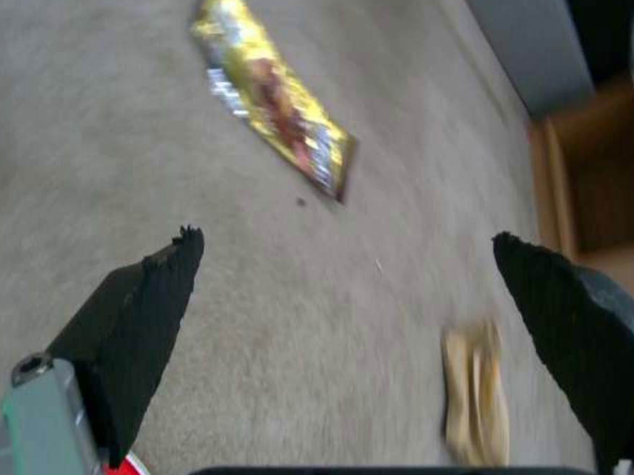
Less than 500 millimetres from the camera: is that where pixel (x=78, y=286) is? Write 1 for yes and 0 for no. 1
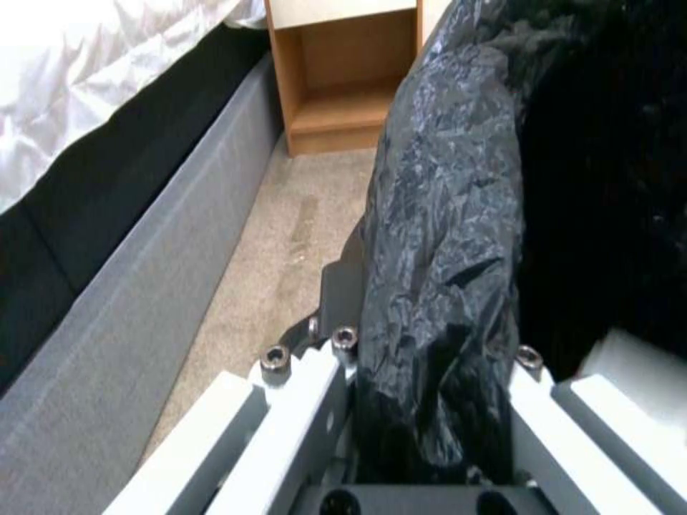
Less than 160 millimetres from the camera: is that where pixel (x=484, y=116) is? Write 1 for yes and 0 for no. 1
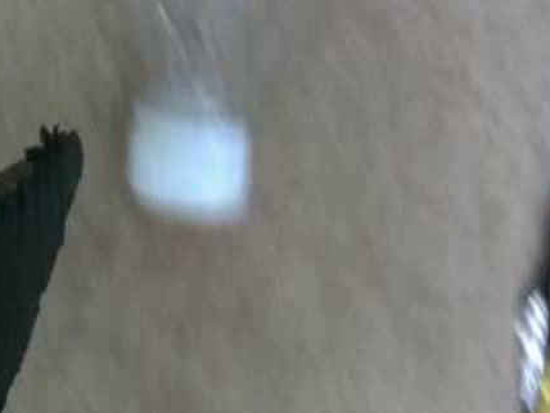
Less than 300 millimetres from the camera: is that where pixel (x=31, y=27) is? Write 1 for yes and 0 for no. 1
